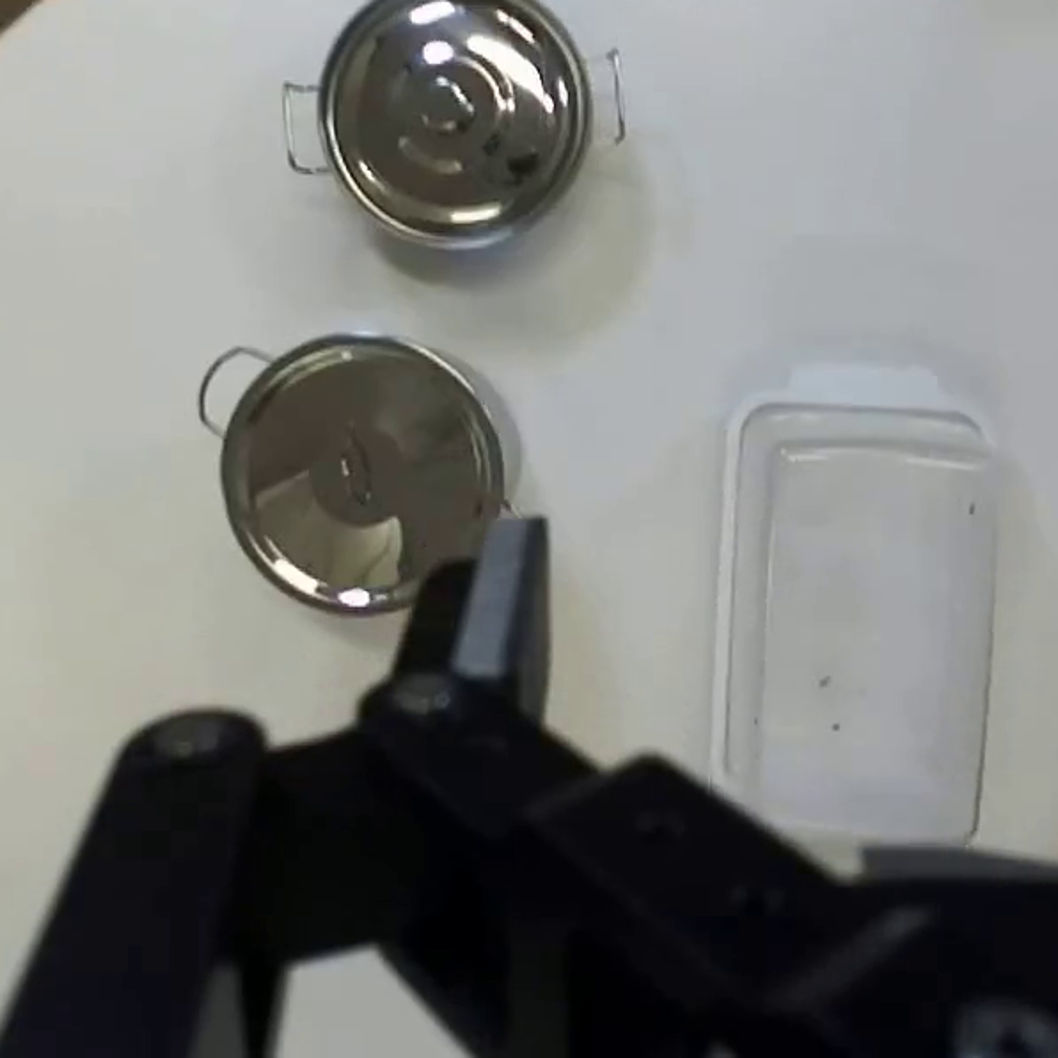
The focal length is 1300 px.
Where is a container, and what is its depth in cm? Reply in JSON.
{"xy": [876, 634], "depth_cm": 51.8}
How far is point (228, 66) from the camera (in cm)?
53.1
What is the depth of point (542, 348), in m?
0.524
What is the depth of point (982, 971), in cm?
7.8
